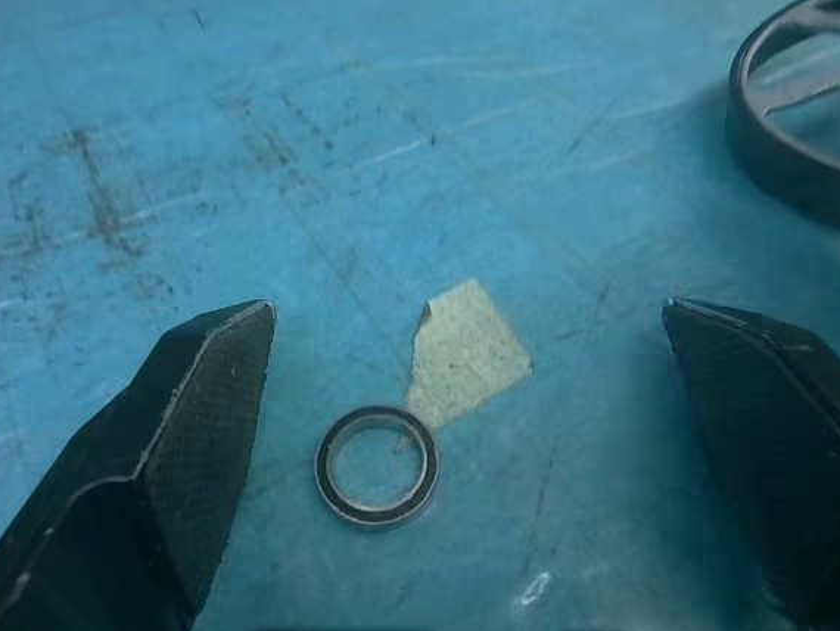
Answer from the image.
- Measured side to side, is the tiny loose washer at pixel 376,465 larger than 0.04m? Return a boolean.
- False
